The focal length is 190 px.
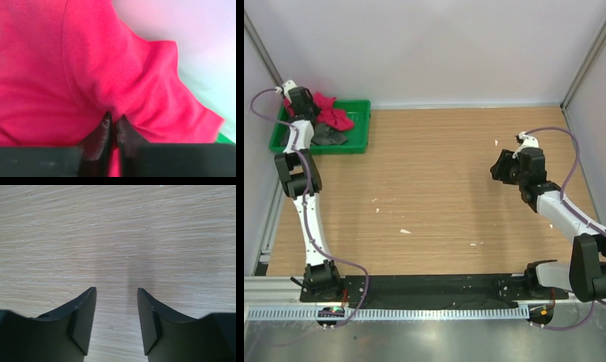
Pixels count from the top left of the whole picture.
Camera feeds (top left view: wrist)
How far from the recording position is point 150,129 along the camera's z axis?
0.463 ft

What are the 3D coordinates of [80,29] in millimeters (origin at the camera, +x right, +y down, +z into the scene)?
(-26, -41, 130)

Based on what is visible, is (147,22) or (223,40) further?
(147,22)

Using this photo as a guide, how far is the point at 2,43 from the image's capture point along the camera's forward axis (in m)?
0.132

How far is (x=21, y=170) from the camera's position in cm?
3.1

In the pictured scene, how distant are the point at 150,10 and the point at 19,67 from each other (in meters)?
0.116

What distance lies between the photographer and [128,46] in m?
0.139

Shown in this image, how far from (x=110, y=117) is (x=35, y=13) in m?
0.089

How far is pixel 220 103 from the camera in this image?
0.700 ft

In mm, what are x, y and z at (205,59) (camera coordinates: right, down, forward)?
(82, -27, 174)

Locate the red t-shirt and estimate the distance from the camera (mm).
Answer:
(85, 65), 131 mm

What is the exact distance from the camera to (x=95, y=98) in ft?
0.439

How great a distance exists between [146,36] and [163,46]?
40mm

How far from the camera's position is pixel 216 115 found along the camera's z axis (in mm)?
169

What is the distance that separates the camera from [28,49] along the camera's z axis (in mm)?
135

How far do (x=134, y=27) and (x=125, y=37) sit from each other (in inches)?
2.16

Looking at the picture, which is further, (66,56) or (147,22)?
(147,22)

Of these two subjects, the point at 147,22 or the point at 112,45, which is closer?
the point at 112,45
